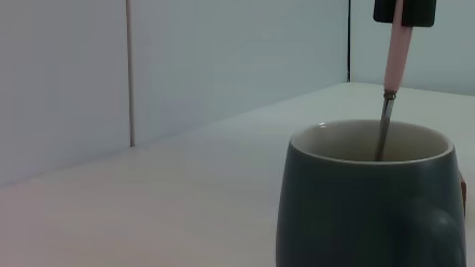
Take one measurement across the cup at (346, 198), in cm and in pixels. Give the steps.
Real size ≈ 8.1 cm
Endpoints: (280, 198), (461, 198)
Apparent size = 461 - 280 = 181 px
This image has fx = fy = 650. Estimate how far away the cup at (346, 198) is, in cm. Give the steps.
Depth = focal length × real size / apparent size = 650 × 8.1 / 181 = 29.1 cm
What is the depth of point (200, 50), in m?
0.691
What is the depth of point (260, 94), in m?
0.787
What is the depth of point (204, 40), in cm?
69.3
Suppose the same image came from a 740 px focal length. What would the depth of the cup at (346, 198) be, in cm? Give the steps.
Depth = focal length × real size / apparent size = 740 × 8.1 / 181 = 33.1 cm
